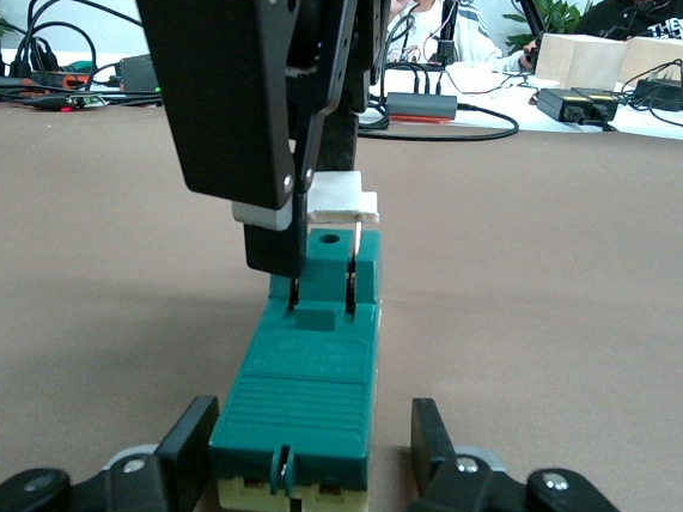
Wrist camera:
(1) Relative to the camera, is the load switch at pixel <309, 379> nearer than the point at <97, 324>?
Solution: yes
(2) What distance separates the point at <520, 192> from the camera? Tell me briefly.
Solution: 380 mm or so.
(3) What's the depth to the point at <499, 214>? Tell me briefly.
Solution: Approximately 336 mm.
